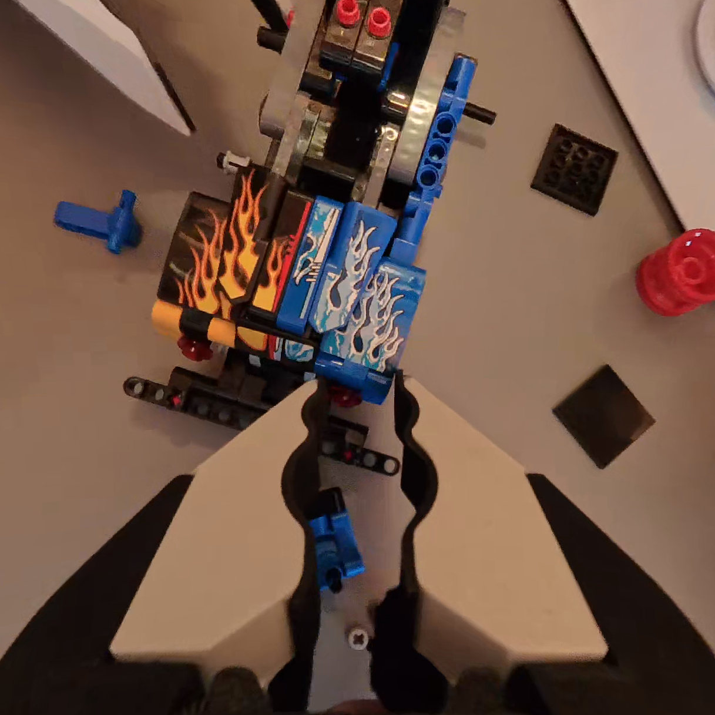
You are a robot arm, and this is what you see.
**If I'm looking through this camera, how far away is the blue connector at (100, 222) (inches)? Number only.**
7.6

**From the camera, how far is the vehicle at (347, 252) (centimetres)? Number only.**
13.7

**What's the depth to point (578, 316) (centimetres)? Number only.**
21.1

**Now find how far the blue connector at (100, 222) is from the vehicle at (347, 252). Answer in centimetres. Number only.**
11.4

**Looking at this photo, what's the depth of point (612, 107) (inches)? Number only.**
9.4

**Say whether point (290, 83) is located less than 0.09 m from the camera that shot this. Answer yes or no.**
No.

